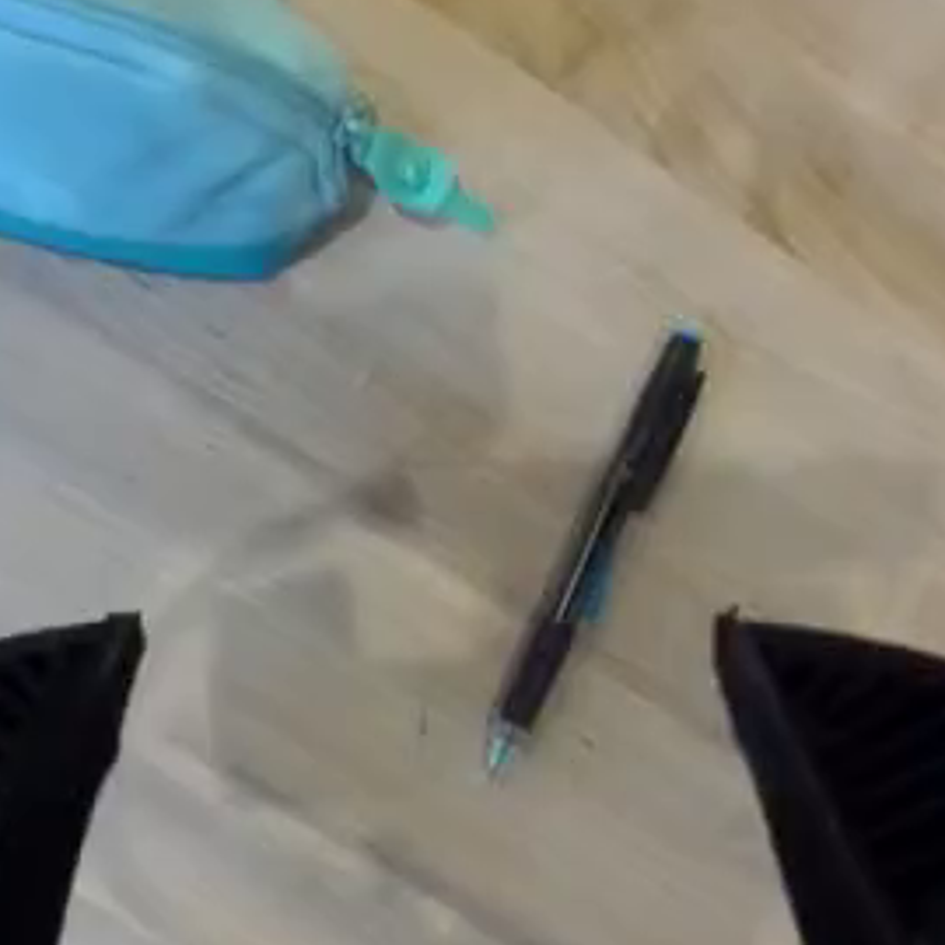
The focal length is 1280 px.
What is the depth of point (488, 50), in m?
0.381
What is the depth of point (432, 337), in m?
0.386
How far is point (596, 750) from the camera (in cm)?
39.7
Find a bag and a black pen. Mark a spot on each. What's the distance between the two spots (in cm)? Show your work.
Bag: at (47, 78), depth ≈ 29.3 cm
Black pen: at (638, 463), depth ≈ 38.3 cm
Difference across the image ≈ 17.2 cm
Depth difference = 38.3 - 29.3 = 9.0 cm
Straight-line distance = √(difference across the image² + depth difference²) = √(17.2² + 9.0²) = 19.4 cm
